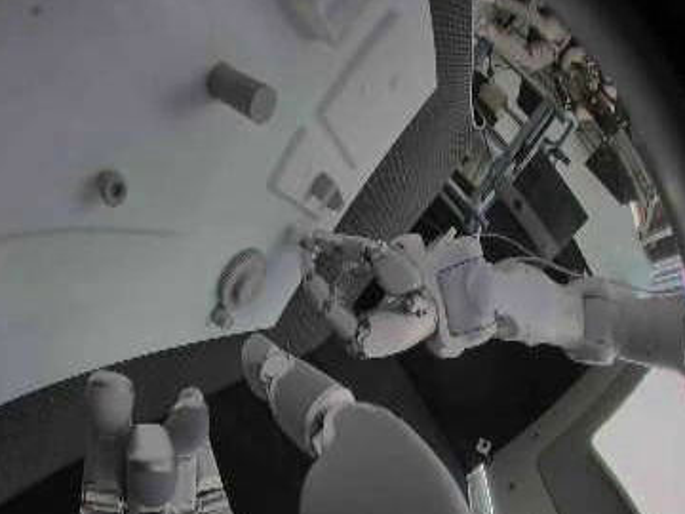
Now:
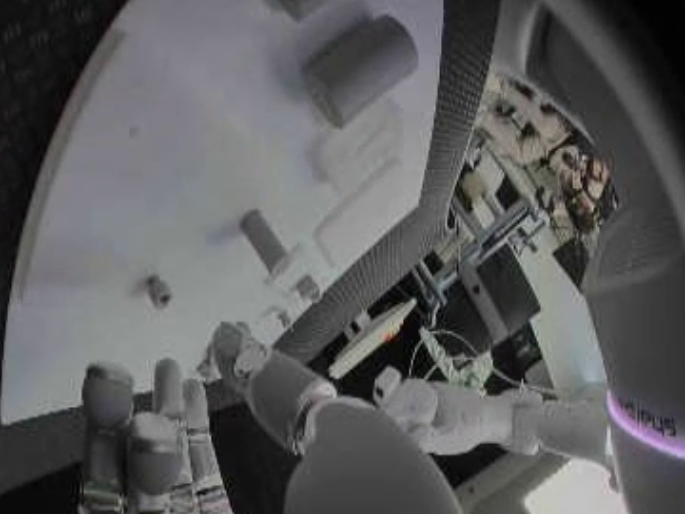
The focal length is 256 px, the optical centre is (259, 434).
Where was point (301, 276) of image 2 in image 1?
[315, 177]
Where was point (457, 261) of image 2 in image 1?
[491, 178]
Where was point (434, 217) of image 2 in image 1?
[459, 113]
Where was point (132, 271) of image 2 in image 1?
[71, 171]
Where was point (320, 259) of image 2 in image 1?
[333, 152]
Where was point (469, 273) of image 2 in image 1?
[506, 187]
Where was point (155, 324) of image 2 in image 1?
[130, 251]
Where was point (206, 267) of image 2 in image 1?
[176, 157]
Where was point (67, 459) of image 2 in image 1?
[77, 447]
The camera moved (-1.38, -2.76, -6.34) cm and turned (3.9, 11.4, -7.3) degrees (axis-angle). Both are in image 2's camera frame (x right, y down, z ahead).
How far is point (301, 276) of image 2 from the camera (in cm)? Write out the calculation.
In image 1: (315, 177)
Lens distortion: too large to triangulate
Estimated depth: about 27.8 cm
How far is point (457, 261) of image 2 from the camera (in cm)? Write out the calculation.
In image 1: (491, 178)
Lens distortion: too large to triangulate
Estimated depth: about 86.3 cm
